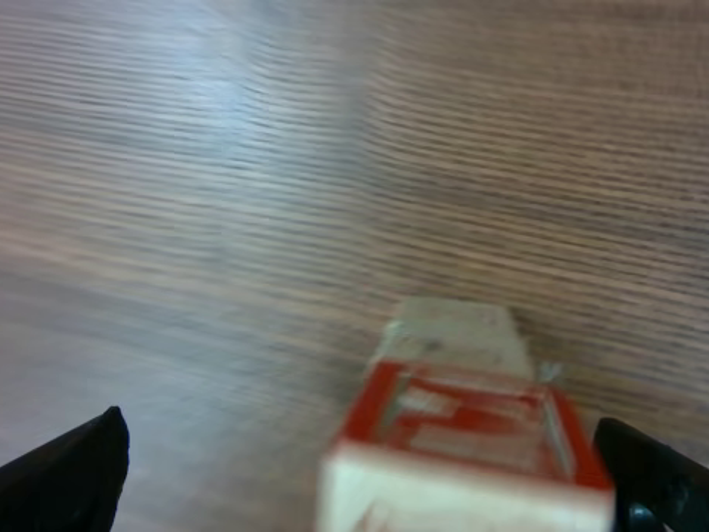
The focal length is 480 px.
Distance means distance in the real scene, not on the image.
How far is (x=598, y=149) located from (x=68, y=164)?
167 mm

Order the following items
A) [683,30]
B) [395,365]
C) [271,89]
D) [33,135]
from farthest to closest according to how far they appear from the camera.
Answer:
[33,135] → [271,89] → [683,30] → [395,365]

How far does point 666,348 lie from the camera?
0.129 meters

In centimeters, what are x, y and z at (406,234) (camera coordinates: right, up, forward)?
(1.5, 0.9, 14.1)

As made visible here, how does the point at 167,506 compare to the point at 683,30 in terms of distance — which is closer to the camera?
the point at 683,30

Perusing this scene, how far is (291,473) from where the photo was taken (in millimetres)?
163

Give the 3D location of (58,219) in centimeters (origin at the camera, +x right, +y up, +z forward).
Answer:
(-10.4, 1.6, 16.8)

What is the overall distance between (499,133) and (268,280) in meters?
0.082

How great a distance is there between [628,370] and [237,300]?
119mm

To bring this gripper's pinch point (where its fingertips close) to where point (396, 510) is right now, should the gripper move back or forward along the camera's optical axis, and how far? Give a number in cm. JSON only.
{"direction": "back", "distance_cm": 3.9}

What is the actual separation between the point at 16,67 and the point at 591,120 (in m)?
0.184

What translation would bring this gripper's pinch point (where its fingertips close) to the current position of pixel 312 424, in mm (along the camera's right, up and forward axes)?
(-15, -18, 63)

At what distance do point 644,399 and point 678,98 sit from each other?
81mm

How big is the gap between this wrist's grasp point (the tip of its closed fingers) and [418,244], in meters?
0.064

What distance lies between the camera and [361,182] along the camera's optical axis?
142 millimetres

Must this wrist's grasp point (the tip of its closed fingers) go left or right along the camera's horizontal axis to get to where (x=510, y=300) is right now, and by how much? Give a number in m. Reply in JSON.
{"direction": "right", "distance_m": 0.044}

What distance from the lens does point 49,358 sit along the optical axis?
17.9cm

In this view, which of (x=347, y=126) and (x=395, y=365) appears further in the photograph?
(x=347, y=126)

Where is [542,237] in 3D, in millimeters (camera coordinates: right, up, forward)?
(52, 8, 133)

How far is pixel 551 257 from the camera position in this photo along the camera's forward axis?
13.3 centimetres

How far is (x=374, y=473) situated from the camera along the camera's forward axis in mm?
56

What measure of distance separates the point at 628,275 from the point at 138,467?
177mm

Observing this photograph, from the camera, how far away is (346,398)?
154 millimetres

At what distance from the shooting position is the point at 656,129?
0.399 feet

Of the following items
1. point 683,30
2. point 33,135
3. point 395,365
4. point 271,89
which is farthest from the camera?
point 33,135

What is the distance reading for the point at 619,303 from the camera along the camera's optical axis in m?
0.130
